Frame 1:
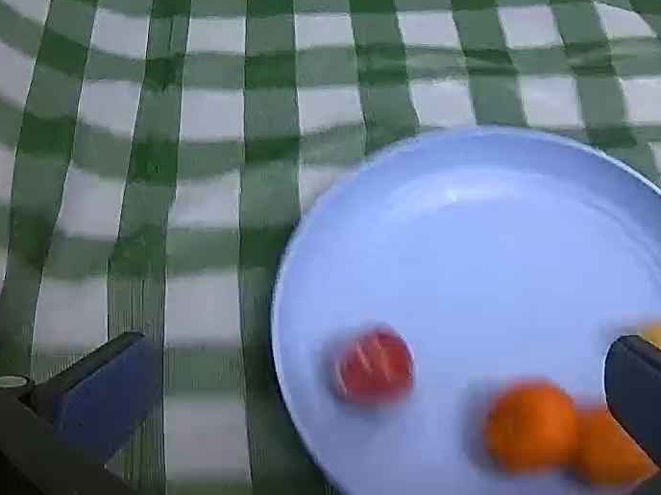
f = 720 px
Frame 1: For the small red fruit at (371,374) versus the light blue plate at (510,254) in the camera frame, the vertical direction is down.
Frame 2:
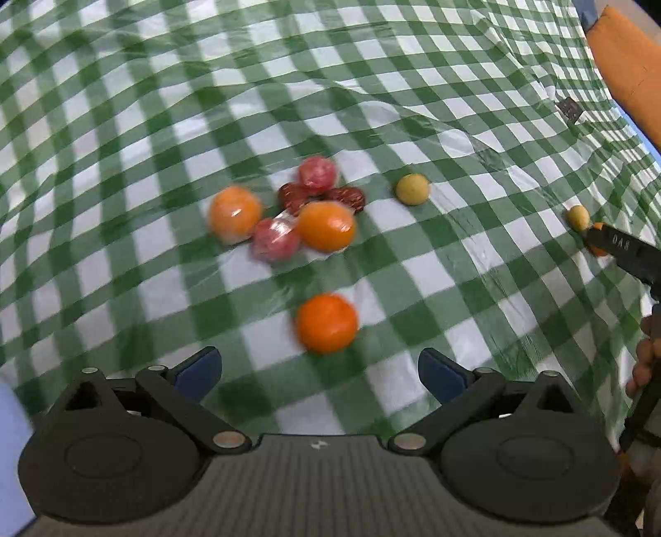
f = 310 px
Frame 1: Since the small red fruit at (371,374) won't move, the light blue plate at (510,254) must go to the left in the image to meet it.
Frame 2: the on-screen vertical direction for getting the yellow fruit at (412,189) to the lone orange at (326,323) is down
